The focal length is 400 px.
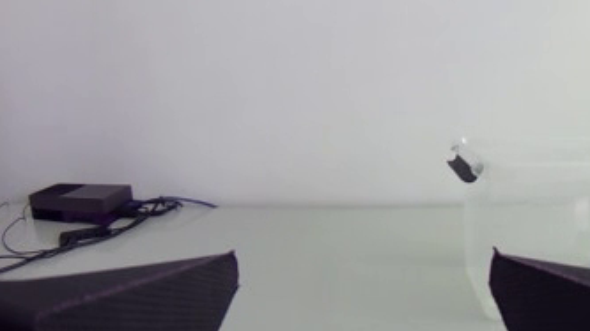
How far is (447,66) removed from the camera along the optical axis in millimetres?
724

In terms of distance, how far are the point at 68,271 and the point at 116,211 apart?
9.93 inches

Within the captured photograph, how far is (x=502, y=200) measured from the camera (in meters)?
0.337

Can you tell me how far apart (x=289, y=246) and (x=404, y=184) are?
0.296 m

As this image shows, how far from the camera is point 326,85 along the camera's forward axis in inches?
30.54

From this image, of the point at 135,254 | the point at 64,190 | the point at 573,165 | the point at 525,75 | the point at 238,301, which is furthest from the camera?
the point at 64,190

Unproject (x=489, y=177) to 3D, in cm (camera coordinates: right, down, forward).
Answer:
(17.0, 1.1, 32.2)

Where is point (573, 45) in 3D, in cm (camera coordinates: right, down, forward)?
(56.8, -25.5, 66.0)

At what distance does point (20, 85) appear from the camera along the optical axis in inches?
35.97

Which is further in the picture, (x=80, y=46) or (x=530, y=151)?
(x=80, y=46)

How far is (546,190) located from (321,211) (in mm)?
516

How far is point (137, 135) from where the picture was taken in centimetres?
87.4

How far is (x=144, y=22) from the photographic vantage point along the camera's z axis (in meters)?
0.814

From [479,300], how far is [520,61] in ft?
1.707

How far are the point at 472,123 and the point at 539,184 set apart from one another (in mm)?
464

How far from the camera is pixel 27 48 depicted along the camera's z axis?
0.887m

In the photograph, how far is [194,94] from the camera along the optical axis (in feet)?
2.719

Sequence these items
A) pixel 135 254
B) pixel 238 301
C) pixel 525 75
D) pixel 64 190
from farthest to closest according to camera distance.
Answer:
1. pixel 64 190
2. pixel 525 75
3. pixel 135 254
4. pixel 238 301

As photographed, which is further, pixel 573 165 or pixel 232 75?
pixel 232 75

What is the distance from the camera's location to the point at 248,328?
41.0 cm

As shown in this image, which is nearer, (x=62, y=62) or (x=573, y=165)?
(x=573, y=165)

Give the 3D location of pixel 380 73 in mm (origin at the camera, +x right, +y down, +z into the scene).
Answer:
(162, -179, 751)

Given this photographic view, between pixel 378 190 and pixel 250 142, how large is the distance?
0.280m
